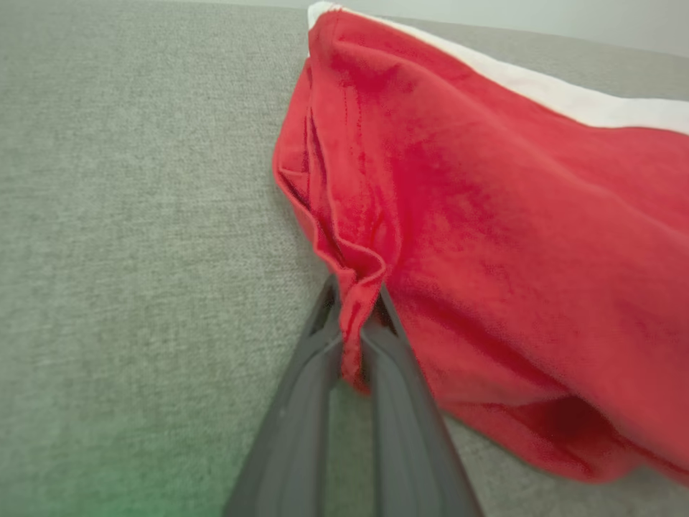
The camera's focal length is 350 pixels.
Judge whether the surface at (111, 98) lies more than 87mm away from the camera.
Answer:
Yes
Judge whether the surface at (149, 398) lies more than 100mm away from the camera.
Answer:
No
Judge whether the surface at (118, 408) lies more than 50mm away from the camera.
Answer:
Yes
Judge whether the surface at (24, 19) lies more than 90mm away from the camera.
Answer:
Yes
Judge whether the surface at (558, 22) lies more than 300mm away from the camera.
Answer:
Yes
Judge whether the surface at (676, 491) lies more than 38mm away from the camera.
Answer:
Yes
